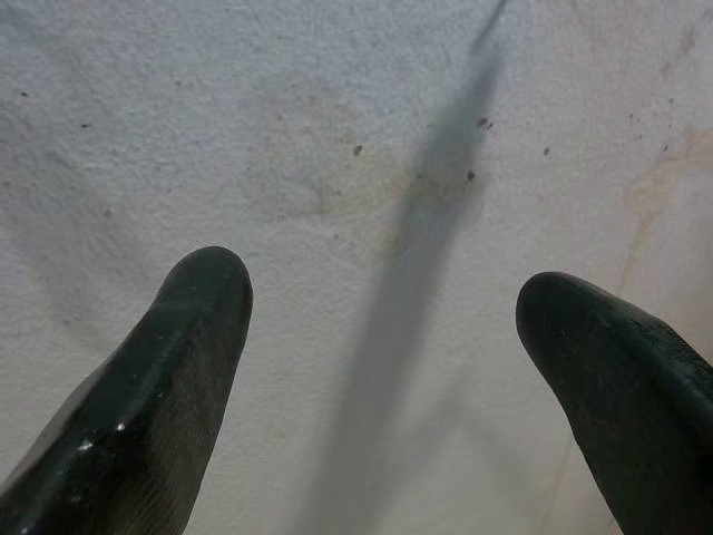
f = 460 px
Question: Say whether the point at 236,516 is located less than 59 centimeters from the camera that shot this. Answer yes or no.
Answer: yes

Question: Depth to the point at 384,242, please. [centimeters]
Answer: 22.8 centimeters

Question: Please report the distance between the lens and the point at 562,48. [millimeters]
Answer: 222 millimeters

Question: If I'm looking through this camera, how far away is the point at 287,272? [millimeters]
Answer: 209 millimeters

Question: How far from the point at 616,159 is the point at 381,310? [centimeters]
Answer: 17.9 centimeters

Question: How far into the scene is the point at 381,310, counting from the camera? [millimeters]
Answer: 249 millimeters

